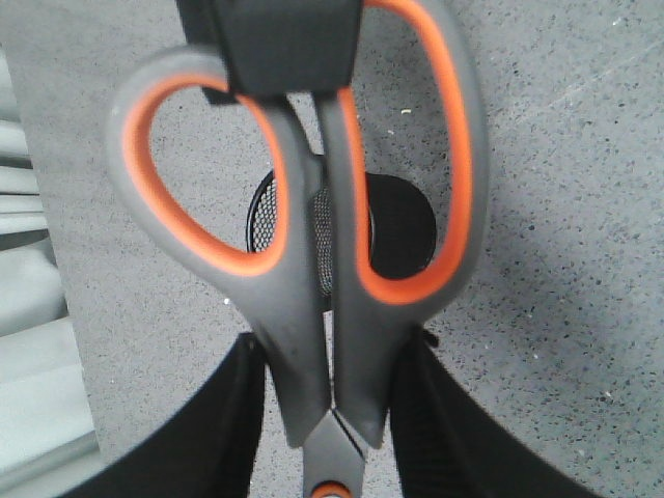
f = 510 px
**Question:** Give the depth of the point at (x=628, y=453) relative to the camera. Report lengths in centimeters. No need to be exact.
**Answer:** Maybe 28 cm.

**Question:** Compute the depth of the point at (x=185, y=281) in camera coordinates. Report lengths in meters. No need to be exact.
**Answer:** Depth: 0.48 m.

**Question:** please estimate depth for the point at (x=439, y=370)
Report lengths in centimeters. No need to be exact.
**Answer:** Estimated at 10 cm.

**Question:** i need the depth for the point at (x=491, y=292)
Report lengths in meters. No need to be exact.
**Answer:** About 0.33 m.

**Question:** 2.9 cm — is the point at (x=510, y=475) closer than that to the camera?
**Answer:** No.

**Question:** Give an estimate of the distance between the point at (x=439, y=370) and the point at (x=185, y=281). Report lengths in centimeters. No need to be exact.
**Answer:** roughly 41 cm

